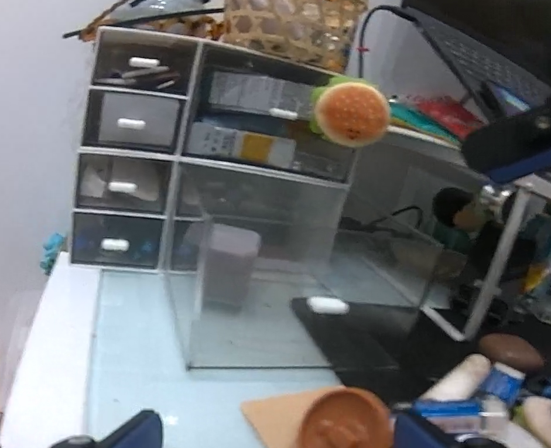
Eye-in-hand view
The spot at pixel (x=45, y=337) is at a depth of 22 centimetres.
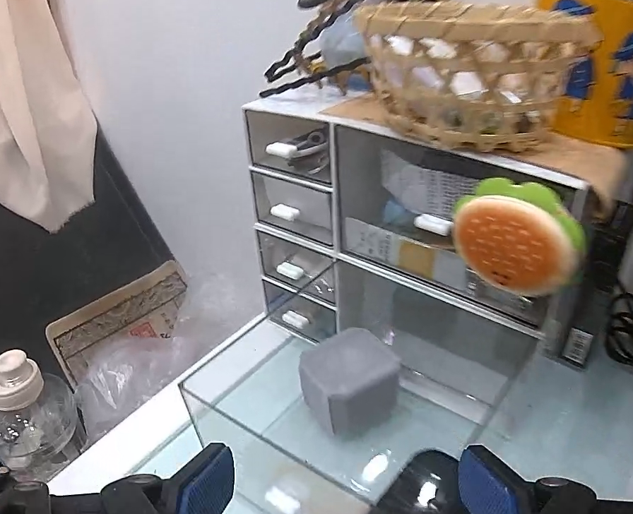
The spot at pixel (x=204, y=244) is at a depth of 76 centimetres.
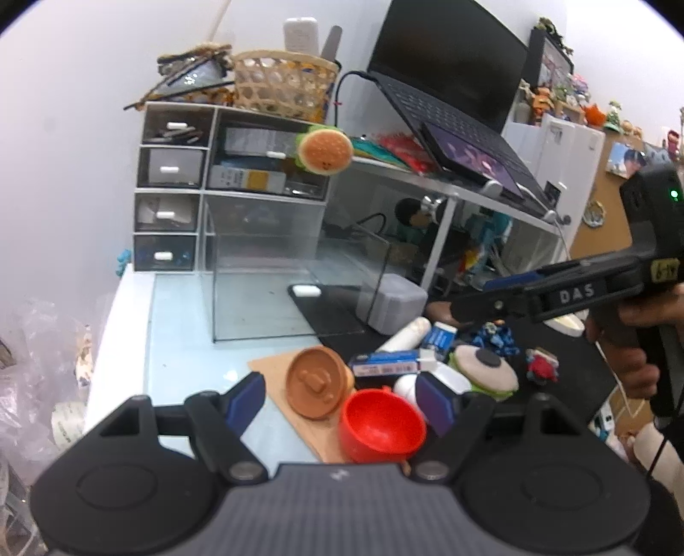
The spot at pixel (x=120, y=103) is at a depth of 30 centimetres.
